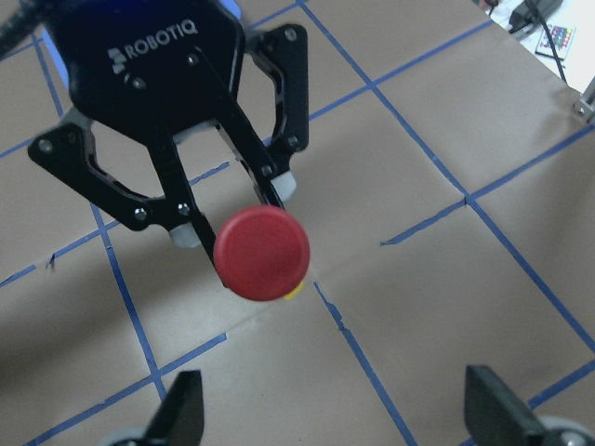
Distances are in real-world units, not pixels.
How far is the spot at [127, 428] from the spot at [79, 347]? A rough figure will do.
~13 centimeters

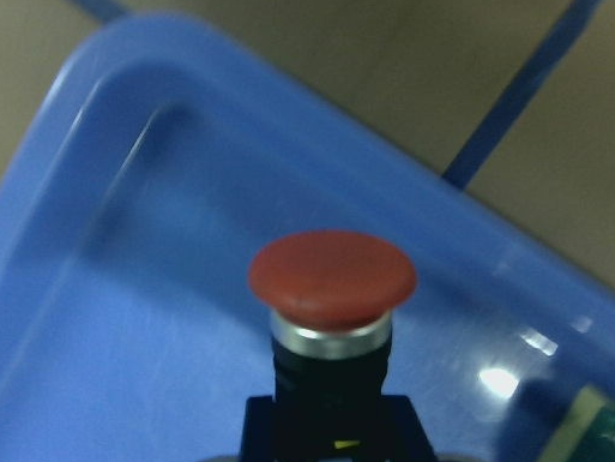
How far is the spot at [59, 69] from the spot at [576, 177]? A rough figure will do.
~20 centimeters

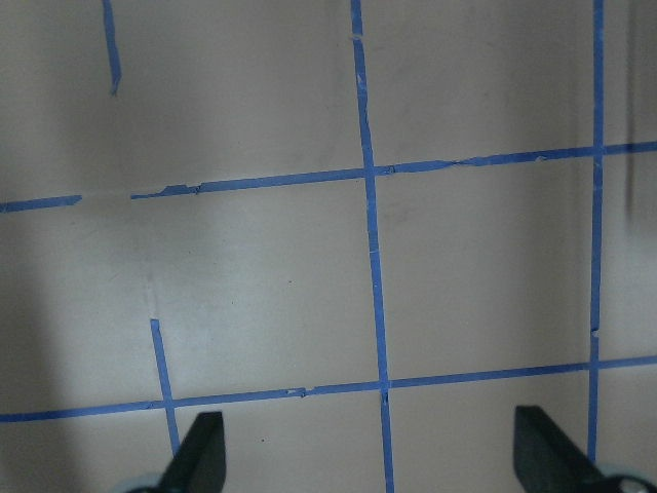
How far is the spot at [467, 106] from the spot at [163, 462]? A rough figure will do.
~53 centimeters

